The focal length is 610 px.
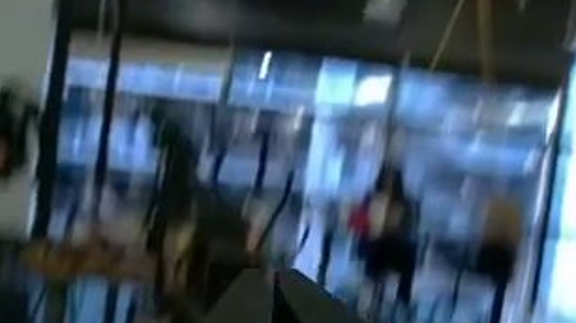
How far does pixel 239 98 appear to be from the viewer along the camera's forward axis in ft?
13.29

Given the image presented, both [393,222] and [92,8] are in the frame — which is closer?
[92,8]

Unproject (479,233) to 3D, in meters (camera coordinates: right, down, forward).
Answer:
(1.323, 0.512, 4.404)

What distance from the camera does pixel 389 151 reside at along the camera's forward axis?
4281 mm

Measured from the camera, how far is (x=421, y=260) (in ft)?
14.18

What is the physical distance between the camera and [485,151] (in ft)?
14.47

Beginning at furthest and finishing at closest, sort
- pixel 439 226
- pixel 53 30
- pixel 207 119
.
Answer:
pixel 439 226 > pixel 207 119 > pixel 53 30

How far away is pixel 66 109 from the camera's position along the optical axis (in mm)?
3635

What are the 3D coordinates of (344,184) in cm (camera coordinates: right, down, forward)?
(36.8, 16.4, 420.6)

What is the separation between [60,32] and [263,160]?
1500mm

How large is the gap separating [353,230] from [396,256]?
14.27 inches

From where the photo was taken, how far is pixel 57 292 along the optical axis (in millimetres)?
1691

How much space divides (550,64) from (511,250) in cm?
132.0

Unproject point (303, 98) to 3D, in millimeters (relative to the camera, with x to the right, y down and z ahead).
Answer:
(87, -415, 4153)

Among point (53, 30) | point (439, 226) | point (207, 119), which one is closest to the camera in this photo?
point (53, 30)

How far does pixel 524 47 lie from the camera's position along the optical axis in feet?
14.60

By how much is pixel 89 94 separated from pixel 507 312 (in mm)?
3224

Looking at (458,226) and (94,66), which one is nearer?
(94,66)

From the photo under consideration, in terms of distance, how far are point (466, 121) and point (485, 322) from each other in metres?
1.42

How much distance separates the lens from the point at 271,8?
410.5cm

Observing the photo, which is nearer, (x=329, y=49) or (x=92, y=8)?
(x=92, y=8)

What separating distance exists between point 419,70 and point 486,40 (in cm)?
52.1

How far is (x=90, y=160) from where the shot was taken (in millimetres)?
3566
